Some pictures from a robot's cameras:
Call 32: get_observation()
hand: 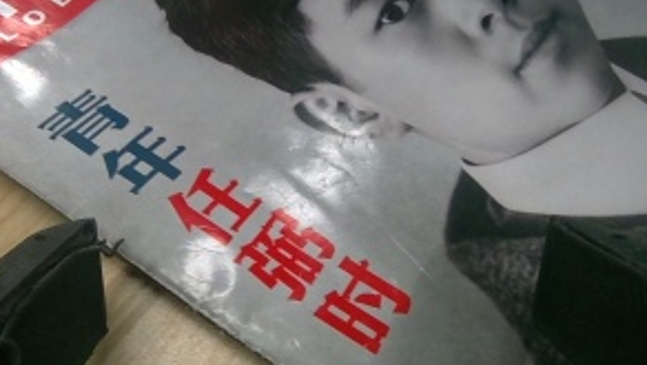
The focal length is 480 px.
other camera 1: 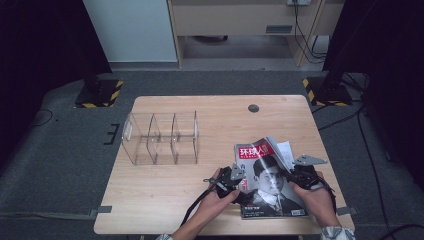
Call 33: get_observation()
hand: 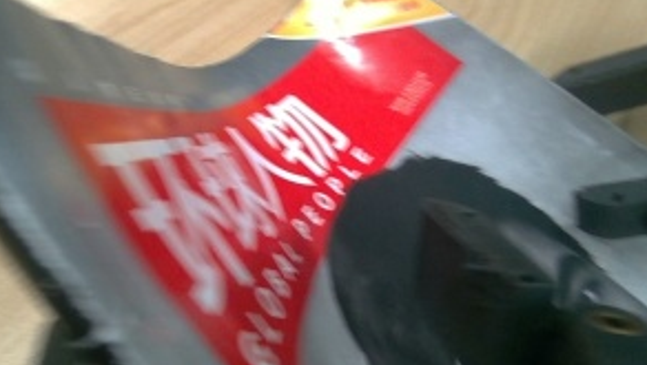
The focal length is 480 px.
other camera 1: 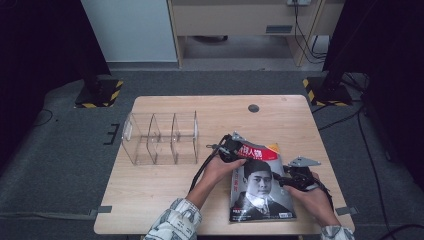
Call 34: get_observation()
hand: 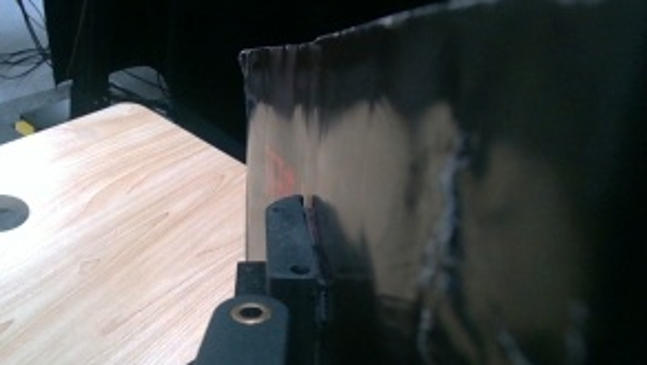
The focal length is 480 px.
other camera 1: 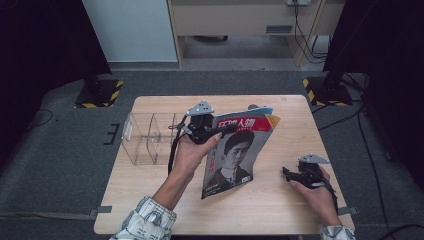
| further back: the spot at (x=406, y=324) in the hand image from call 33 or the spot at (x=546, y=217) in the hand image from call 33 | the spot at (x=546, y=217) in the hand image from call 33 |
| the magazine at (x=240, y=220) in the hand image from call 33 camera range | 4.9 inches |
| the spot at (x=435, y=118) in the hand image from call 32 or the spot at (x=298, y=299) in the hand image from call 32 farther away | the spot at (x=435, y=118) in the hand image from call 32 |
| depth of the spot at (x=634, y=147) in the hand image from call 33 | 7.6 inches |
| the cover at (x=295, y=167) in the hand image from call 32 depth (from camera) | 4.6 inches |
